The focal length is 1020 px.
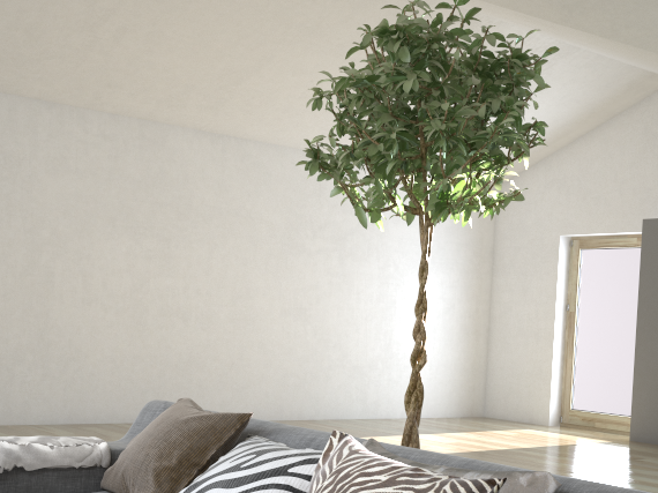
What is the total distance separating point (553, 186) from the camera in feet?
38.5

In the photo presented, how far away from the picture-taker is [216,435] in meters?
2.98

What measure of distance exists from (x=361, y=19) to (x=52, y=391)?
4.10 metres

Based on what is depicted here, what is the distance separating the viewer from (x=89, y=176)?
9098mm

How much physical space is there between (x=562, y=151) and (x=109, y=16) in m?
5.74

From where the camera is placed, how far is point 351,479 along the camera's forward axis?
85.6 inches

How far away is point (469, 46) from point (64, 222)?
6.32m

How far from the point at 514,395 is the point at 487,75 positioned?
9067mm

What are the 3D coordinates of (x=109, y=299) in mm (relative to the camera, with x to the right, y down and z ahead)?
(-1972, 479, 9176)

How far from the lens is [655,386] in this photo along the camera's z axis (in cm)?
1007

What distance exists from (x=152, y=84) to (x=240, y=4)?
1.27 m

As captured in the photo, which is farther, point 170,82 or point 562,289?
point 562,289

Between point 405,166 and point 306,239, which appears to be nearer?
point 405,166

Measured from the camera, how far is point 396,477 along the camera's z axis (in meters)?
2.11

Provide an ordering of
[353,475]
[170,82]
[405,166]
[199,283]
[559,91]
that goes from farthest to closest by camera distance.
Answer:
[559,91]
[199,283]
[170,82]
[405,166]
[353,475]

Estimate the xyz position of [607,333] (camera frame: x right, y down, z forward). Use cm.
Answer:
(306, 95, 1120)

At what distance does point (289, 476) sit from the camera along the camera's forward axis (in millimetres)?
2582

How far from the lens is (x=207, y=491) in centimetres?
267

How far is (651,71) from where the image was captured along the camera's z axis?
10056mm

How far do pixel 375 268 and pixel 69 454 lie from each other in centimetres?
804

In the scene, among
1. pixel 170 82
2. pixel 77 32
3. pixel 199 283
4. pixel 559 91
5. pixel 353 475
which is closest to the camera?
pixel 353 475

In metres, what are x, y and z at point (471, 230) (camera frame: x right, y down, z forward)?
(1.68, -0.18, 12.12)

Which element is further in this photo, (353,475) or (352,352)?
(352,352)
